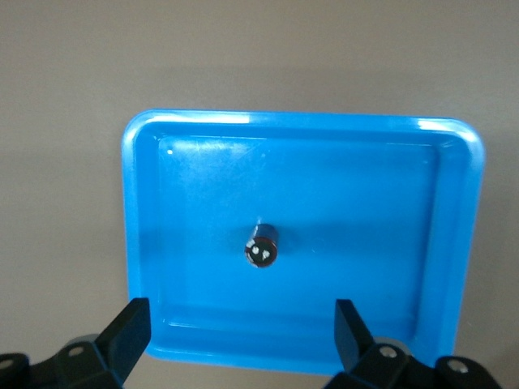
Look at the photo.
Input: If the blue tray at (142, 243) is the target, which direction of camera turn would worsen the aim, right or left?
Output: Right.
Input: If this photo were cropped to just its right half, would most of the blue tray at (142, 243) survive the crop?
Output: No.
